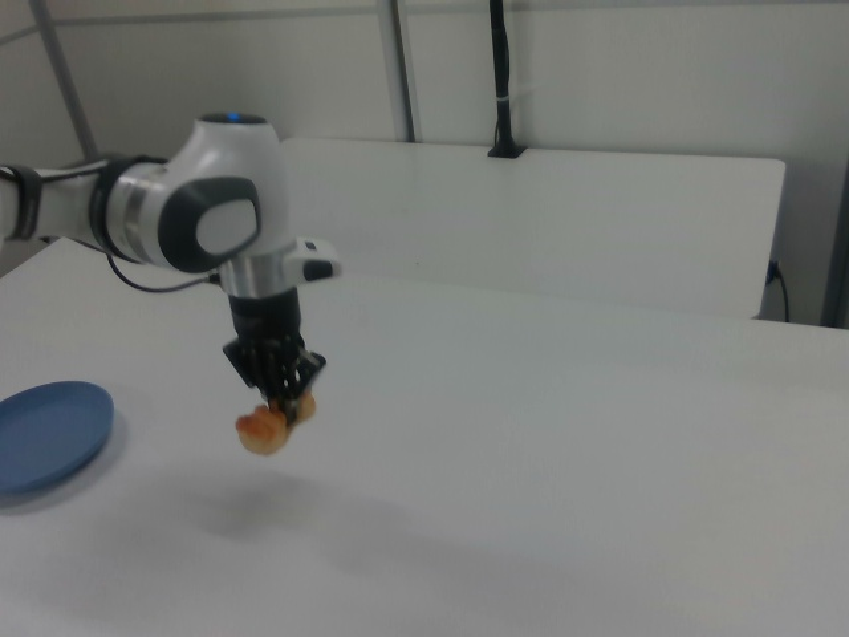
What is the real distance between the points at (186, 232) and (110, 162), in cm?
13.6
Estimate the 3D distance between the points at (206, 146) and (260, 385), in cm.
30.0
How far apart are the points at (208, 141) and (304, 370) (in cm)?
27.0
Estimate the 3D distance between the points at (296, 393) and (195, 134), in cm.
30.7
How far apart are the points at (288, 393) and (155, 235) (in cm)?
27.6
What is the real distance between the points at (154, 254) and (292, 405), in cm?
27.7
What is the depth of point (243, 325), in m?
0.866
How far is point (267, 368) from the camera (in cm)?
91.9
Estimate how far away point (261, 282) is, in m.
0.832
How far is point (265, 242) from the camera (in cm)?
81.7
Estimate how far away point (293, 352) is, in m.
0.888
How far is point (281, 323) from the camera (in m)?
0.868
